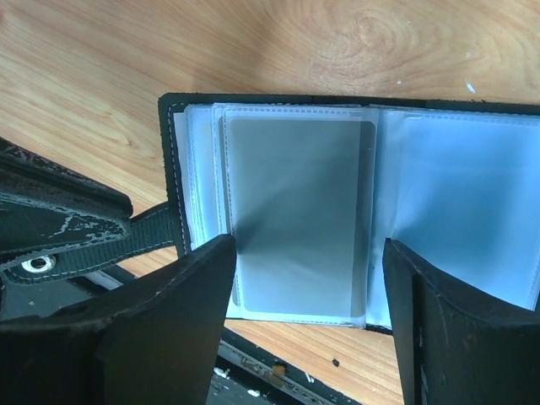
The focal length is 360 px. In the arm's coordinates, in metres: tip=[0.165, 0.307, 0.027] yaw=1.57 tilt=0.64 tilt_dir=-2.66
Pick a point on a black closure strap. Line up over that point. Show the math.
Black closure strap: pixel (150, 236)
Going straight down, the gripper lands at: (307, 244)
Offset right in the image ≈ -0.059 m
Offset up in the image ≈ 0.005 m
Image right, in the arm's axes = (cos(yaw), sin(yaw)) = (cos(1.57), sin(1.57)) = (0.001, 1.000)
Image up, in the arm's axes = (-sin(yaw), cos(yaw)) = (-1.000, 0.001)
Move = offset right · image right + offset up · image up = -0.059 · (0.001, 1.000) + 0.005 · (-1.000, 0.001) = (-0.005, -0.059) m
New position = tip + move = (0.165, 0.307) + (-0.005, -0.059) = (0.160, 0.248) m
Distance to move = √((-0.005)² + (-0.059)²) = 0.059 m
Lined up before the move (within 0.02 m)? 0.059 ≥ 0.02, so no
